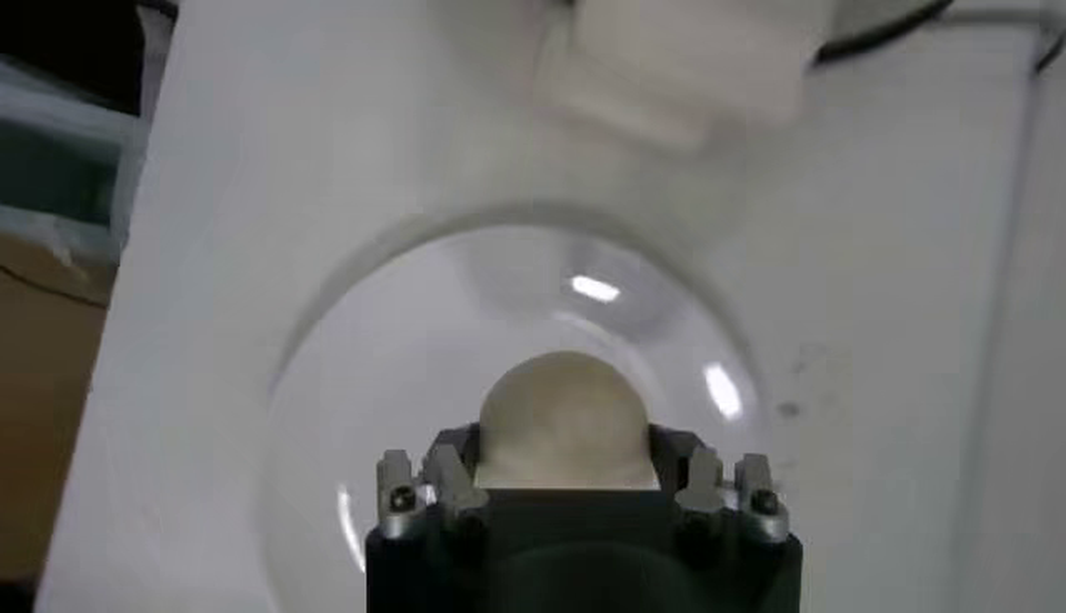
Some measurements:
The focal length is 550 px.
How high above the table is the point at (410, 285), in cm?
2.4

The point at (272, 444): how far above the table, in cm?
2.5

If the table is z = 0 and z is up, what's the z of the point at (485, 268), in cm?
2.3

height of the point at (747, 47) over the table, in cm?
20.1

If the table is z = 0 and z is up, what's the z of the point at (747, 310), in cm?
0.0

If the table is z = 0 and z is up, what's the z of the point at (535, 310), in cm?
1.6

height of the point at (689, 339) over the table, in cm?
2.6

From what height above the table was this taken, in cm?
35.9

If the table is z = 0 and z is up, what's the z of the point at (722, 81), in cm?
19.7

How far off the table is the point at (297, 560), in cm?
1.7

